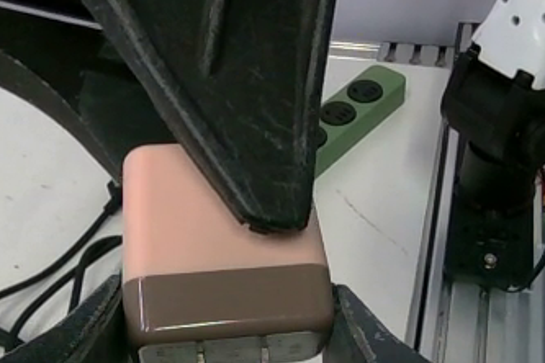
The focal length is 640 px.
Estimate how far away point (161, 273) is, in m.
0.121
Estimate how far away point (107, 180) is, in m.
0.641
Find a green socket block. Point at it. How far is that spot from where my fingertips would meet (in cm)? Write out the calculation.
Where the fingertips would meet: at (237, 296), depth ≈ 14.9 cm
Green socket block: at (372, 97), depth ≈ 65.7 cm
Ahead = object depth - fingertip depth = 65.7 - 14.9 = 50.8 cm
Right of the fingertips ≈ 11.8 cm
Down from the fingertips ≈ -14.4 cm
Total distance = sqrt(ahead^2 + right^2 + down^2) = sqrt(50.8^2 + 11.8^2 + (-14.4)^2) = 54.1 cm
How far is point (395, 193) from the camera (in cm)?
60.0
